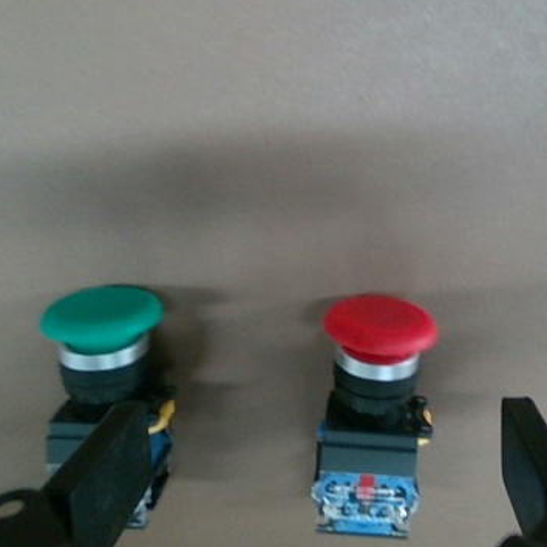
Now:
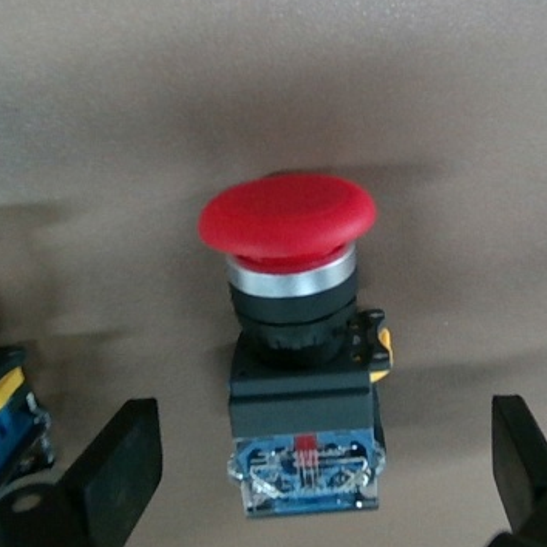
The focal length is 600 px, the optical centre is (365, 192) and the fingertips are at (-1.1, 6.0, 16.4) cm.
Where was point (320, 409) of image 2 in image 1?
[381, 459]
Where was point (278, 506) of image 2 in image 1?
[339, 525]
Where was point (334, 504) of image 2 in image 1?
[377, 530]
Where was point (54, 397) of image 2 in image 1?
[183, 426]
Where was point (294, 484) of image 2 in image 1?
[353, 511]
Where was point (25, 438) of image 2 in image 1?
[161, 453]
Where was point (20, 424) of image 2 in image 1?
[160, 442]
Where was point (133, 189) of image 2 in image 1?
[272, 288]
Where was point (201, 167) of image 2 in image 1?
[322, 279]
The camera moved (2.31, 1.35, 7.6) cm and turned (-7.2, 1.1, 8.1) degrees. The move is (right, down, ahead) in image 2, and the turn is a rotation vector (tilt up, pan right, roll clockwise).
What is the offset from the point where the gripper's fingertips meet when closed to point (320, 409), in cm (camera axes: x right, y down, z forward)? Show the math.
Match in image 1: (381, 459)
Lens distortion: small
Corrected for the turn = (381, 459) rotated by (7.2, -1.1, -8.1) degrees = (400, 369)
Parallax in x = 400 - 320 = 80 px
Pixels from centre = 400 - 365 = 35 px
Depth = (focal length × move right - pixels from centre × move ahead) / parallax = (600 × 2.31 - 35 × 7.6) / 80 = (1386 - 266) / 80 = 1120 / 80 = 14.0 cm
Right of the camera = (x - centre x) × depth / focal length = (320 - 365) × 14.0 / 600 = -1.1 cm
Down from the camera = (y - centre y) × depth / focal length = (409 - 192) × 14.0 / 600 = 5.1 cm
From the fingertips = (right, down, depth) - fingertips = (-1.1, 5.1, 14.0) - (-1.1, 6.0, 16.4) = (0.0, -0.9, -2.4) cm
Is that point where the fingertips would close? maybe
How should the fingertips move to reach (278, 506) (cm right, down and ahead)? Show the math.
Match in image 1: (339, 525)
Lens distortion: small
Corrected for the turn = (339, 525) rotated by (7.2, -1.1, -8.1) degrees = (369, 434)
Parallax in x = 369 - 278 = 91 px
Pixels from centre = 369 - 365 = 4 px
Depth = (focal length × move right - pixels from centre × move ahead) / parallax = (600 × 2.31 - 4 × 7.6) / 91 = (1386 - 30.4) / 91 = 1355.6 / 91 = 14.9 cm
Right of the camera = (x - centre x) × depth / focal length = (278 - 365) × 14.9 / 600 = -2.2 cm
Down from the camera = (y - centre y) × depth / focal length = (506 - 192) × 14.9 / 600 = 7.8 cm
From the fingertips = (right, down, depth) - fingertips = (-2.2, 7.8, 14.9) - (-1.1, 6.0, 16.4) = (-1.1, 1.8, -1.5) cm
Is that point where the fingertips would close? maybe
